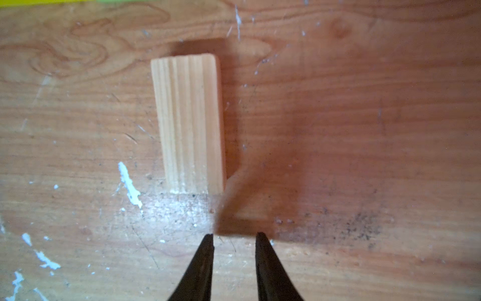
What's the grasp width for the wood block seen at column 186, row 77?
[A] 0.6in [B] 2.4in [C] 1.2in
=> [C] 1.2in
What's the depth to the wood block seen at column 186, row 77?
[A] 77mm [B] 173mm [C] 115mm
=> [A] 77mm
